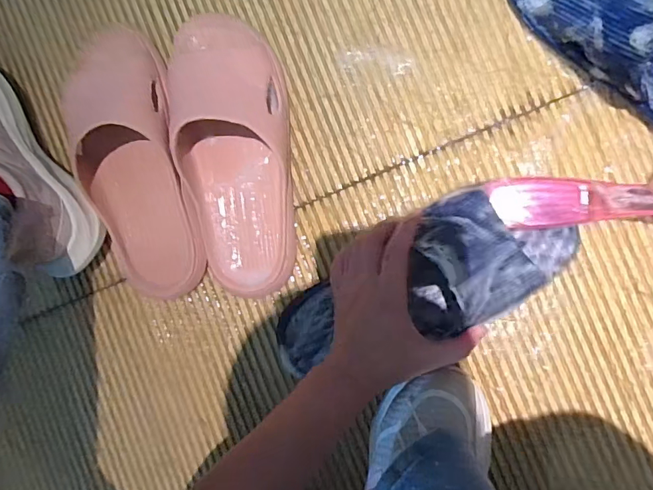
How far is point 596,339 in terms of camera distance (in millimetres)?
380

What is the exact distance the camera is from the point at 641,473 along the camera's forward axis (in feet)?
1.23

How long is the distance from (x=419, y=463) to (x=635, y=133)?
326mm

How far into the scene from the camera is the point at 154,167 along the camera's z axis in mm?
407

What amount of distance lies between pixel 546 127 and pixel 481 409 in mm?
252

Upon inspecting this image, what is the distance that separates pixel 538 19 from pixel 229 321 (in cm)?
38.6

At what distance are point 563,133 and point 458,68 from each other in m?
0.11

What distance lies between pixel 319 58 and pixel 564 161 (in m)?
0.24

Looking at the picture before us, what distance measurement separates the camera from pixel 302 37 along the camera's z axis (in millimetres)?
415

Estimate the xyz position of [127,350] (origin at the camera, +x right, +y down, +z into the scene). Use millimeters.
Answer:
(-204, 108, 446)

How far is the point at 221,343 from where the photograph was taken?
429 millimetres

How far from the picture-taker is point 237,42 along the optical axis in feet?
1.35

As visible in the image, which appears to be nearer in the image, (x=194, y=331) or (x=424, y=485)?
(x=424, y=485)

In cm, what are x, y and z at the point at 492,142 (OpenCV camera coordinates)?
(14.9, -9.2, 39.2)

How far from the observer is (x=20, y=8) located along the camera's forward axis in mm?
462

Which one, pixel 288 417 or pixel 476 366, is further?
pixel 476 366

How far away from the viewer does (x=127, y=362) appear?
0.45m

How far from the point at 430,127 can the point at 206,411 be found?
0.35 meters

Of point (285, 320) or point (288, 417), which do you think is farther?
point (285, 320)

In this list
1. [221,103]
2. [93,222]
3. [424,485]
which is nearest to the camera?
[424,485]

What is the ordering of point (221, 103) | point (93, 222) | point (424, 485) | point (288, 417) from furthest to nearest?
point (93, 222), point (221, 103), point (288, 417), point (424, 485)

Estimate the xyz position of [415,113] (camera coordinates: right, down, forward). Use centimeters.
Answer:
(8.2, -12.1, 40.2)

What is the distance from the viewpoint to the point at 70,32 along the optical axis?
0.45 meters
